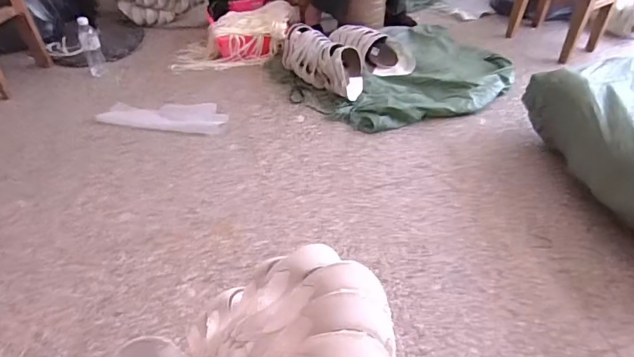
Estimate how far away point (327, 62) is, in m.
1.596
